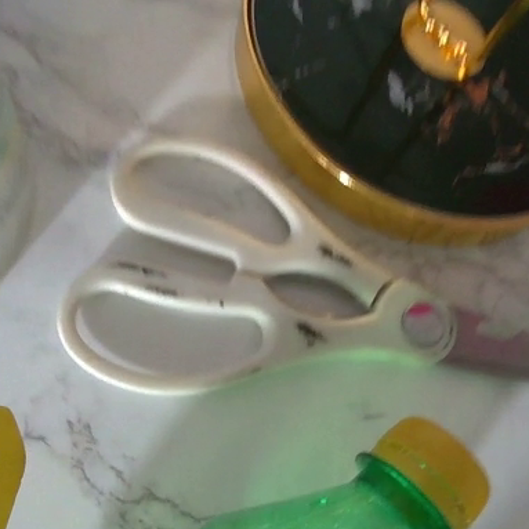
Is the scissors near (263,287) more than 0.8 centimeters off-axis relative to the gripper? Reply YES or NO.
YES.
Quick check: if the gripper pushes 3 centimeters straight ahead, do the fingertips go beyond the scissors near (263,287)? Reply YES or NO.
NO.
